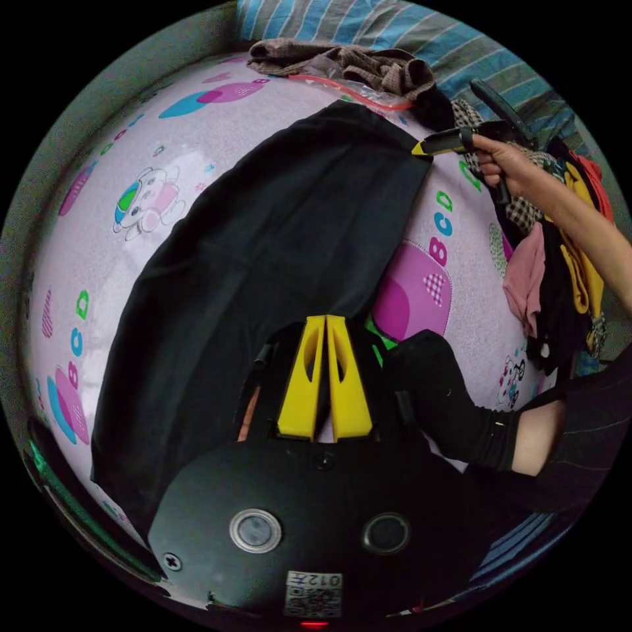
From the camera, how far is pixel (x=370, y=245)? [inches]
Approximately 7.6 in.
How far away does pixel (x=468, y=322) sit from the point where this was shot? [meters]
Approximately 0.231 m.
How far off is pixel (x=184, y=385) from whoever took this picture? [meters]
Approximately 0.149 m.
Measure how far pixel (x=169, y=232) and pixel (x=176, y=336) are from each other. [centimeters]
Approximately 11.9 cm.
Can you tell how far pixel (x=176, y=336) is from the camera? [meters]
Approximately 0.151 m.
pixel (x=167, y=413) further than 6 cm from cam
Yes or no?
Yes.
